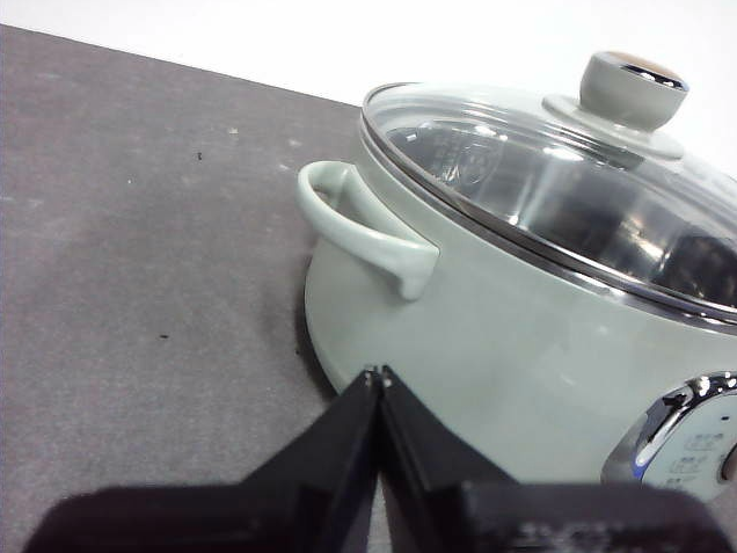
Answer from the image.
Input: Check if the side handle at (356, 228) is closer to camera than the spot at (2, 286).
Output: Yes
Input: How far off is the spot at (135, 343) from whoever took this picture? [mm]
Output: About 283 mm.
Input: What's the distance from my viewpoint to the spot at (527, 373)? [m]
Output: About 0.197 m.
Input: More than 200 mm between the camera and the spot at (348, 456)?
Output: No
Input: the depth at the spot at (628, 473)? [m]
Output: Estimated at 0.205 m.
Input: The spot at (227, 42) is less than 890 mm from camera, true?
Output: Yes
